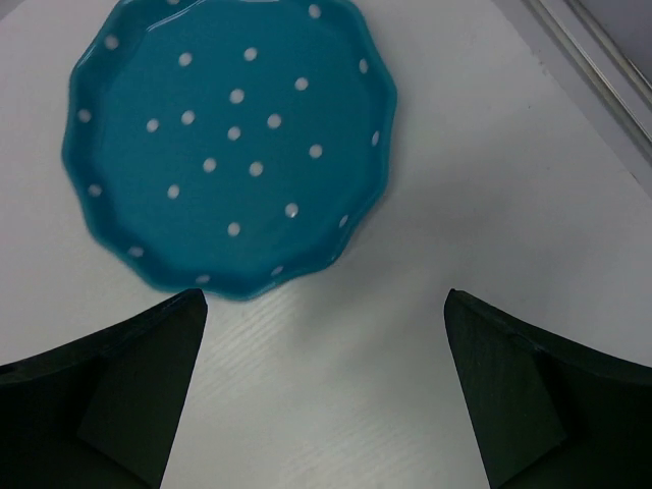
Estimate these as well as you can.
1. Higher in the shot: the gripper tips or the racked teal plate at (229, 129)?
The racked teal plate at (229, 129) is higher in the shot.
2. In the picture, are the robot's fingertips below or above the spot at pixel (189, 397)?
The robot's fingertips appear above the spot at pixel (189, 397) in the picture.
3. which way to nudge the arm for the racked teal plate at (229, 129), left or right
Left for the racked teal plate at (229, 129).
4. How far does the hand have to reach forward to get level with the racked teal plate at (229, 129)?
Looks like 0.126 m.
